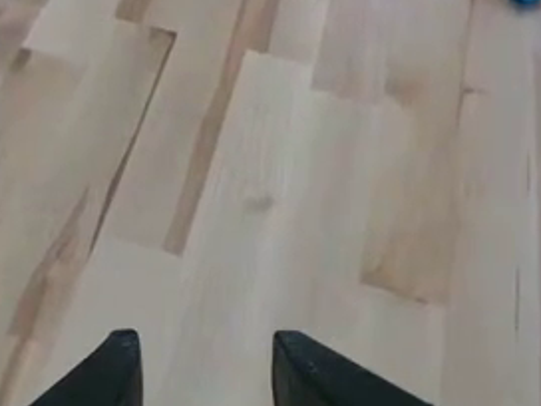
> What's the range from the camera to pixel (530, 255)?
approximately 362 mm
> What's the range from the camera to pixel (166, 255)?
approximately 317 mm
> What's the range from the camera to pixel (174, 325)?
approximately 297 mm
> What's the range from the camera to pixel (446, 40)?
approximately 449 mm
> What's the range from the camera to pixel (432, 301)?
approximately 333 mm
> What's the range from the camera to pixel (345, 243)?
approximately 343 mm
